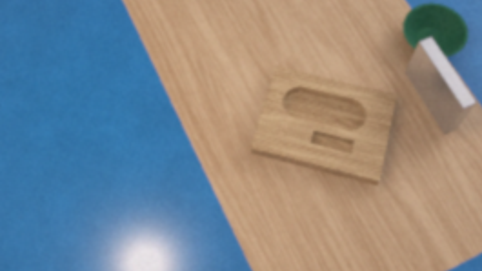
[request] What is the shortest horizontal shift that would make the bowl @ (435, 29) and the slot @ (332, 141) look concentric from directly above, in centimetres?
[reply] 24.6 cm
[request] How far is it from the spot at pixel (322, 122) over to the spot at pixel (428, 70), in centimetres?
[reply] 16.5 cm
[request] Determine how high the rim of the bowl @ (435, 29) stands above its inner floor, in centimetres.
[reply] 2.8 cm
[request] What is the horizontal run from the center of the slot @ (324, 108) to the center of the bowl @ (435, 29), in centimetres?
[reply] 21.6 cm
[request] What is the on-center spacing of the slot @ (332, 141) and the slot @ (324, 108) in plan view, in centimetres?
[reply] 5.4 cm
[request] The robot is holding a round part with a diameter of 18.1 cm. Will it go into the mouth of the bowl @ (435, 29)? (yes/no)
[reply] No
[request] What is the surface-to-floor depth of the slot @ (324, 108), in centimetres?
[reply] 1.6 cm
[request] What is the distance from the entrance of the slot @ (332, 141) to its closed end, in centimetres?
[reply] 1.2 cm
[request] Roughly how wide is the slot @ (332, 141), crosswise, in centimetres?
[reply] 2.1 cm
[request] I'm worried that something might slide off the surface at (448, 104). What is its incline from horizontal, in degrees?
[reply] 89 degrees
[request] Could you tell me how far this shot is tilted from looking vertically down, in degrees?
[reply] 24 degrees
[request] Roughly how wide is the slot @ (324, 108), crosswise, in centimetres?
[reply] 5.3 cm
